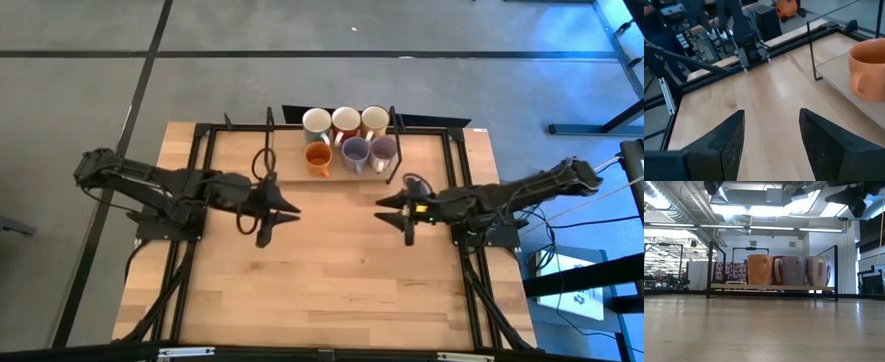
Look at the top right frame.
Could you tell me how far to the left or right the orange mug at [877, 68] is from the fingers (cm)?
18.2 centimeters to the right
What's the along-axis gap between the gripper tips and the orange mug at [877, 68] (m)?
approximately 0.160 meters
